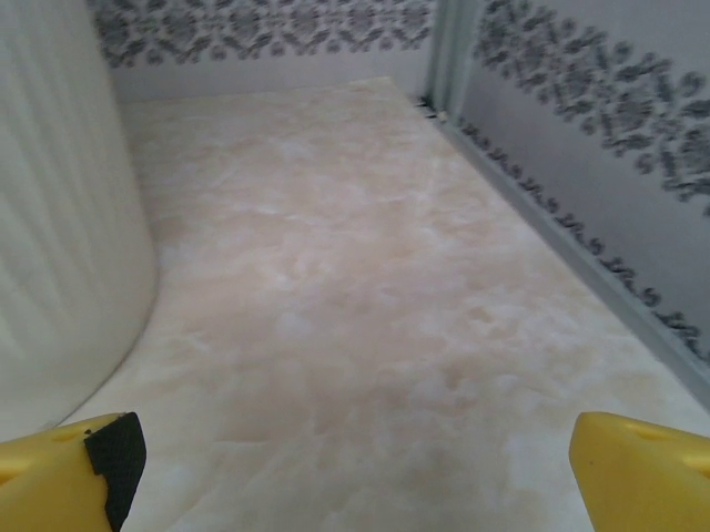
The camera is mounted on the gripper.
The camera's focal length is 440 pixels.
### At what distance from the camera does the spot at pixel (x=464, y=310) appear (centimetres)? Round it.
I'd estimate 26 centimetres.

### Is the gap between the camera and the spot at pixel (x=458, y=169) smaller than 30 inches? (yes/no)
Yes

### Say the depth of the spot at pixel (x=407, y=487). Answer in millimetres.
Its depth is about 183 millimetres.

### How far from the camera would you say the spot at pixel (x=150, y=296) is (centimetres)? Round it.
About 24 centimetres.

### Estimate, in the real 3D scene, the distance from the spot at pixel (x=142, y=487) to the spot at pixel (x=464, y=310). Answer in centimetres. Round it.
Looks like 18 centimetres.

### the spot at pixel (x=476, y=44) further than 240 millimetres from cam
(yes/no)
Yes

